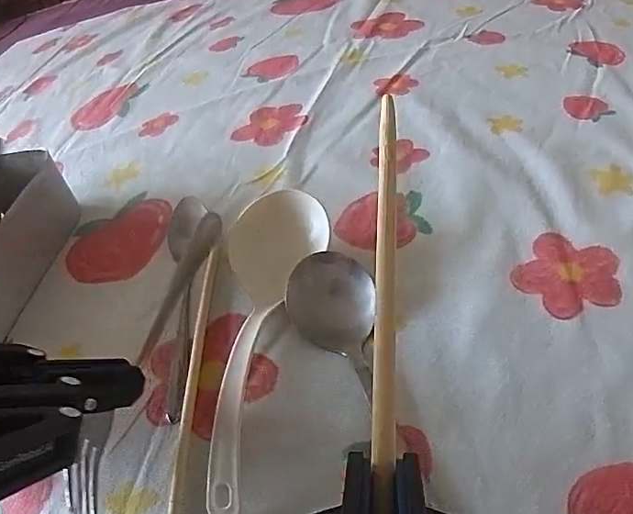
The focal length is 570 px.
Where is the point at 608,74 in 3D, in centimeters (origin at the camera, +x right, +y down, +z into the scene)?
(22.2, -15.0, 38.5)

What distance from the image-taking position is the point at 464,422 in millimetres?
217

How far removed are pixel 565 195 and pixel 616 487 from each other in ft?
0.566

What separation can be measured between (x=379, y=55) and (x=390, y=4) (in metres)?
0.130

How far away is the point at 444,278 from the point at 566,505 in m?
0.126

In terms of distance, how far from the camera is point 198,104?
1.521ft

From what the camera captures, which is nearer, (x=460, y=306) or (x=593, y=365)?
(x=593, y=365)

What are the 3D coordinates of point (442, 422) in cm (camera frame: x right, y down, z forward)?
(5.1, 6.7, 21.9)

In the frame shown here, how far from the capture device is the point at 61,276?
1.134 feet

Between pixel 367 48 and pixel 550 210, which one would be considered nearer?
pixel 550 210

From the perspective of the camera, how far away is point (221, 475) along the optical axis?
224 mm

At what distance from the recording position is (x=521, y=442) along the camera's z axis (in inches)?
8.05

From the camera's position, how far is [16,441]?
0.459 ft

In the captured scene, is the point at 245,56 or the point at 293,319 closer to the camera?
the point at 293,319

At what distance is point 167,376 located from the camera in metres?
0.268

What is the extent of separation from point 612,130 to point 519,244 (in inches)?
5.20

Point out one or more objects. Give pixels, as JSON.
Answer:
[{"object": "wooden chopstick", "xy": [383, 284]}]

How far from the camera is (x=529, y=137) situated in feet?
1.123
